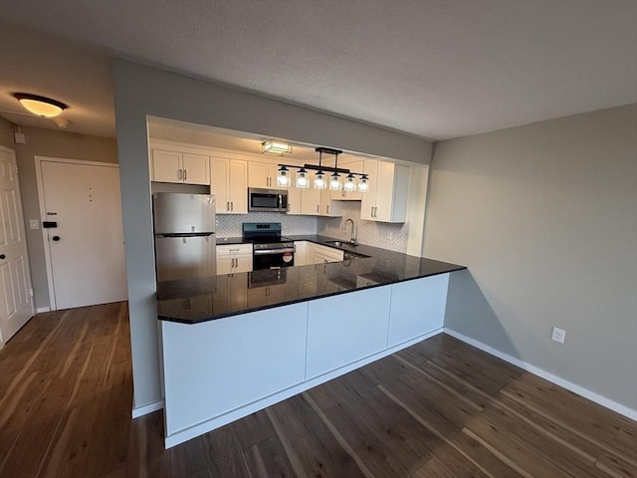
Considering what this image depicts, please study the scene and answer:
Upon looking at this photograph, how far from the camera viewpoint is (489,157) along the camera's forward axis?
2762 millimetres

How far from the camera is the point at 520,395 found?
7.34ft

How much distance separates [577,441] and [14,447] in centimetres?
367

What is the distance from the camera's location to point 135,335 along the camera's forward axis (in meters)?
1.81

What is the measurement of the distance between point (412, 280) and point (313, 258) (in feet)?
7.06

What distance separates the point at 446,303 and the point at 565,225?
1.45 m

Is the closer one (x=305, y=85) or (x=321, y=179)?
(x=305, y=85)

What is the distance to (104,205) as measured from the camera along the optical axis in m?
3.74

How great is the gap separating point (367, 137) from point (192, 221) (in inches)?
88.0

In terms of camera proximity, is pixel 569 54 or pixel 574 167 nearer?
pixel 569 54

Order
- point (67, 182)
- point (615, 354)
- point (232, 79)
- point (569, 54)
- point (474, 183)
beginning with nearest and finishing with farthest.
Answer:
point (569, 54) → point (232, 79) → point (615, 354) → point (474, 183) → point (67, 182)

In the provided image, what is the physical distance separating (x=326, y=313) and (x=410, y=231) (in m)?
1.98

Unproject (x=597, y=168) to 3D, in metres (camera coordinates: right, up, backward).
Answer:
(2.25, 0.56, -2.11)

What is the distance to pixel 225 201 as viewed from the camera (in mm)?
3959

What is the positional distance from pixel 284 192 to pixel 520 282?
11.3ft

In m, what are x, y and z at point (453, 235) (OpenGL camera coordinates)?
(1.60, 0.04, -3.11)

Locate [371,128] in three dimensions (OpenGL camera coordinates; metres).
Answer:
(0.54, 1.11, -2.65)

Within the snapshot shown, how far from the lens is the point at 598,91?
69.4 inches

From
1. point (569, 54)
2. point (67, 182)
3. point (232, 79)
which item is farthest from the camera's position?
point (67, 182)

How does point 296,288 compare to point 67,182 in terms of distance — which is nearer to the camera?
point 296,288

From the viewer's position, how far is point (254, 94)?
1.97 m

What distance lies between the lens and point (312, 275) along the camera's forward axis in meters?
2.44

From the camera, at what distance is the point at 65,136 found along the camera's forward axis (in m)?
3.41
